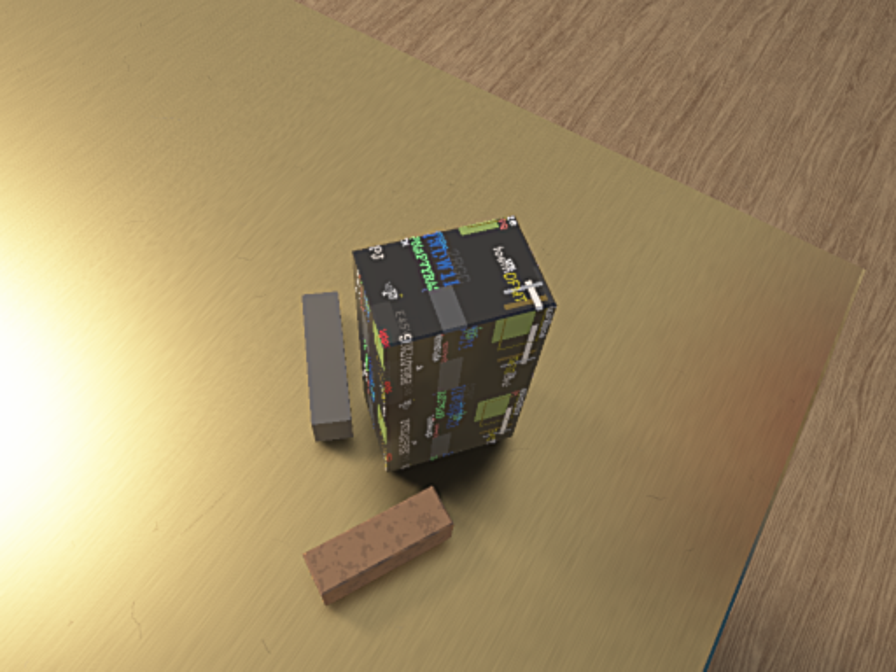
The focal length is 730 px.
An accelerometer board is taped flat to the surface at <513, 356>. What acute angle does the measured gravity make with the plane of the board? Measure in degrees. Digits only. 0
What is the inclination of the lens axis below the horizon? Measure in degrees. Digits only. 59
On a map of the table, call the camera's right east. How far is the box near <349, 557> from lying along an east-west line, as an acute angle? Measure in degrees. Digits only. 29
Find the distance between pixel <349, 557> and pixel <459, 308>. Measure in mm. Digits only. 103
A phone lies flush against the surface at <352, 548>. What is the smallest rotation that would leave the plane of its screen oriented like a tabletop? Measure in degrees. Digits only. 0
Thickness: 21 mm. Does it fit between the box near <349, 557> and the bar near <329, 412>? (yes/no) yes
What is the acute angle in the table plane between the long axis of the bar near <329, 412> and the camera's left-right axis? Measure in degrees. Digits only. 81
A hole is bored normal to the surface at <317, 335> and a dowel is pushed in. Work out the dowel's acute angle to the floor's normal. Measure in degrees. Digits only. 0
